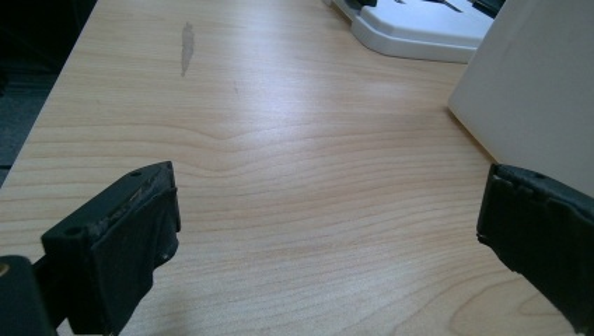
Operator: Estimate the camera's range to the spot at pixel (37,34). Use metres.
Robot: 0.955 m
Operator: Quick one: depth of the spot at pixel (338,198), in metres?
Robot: 0.157 m
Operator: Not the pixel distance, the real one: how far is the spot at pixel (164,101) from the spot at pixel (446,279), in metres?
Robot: 0.178 m
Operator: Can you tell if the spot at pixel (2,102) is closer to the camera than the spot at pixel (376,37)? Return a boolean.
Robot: False
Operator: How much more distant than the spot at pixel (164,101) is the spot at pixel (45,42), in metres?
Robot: 0.793 m
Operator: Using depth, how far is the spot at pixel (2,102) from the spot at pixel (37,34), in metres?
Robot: 0.245 m
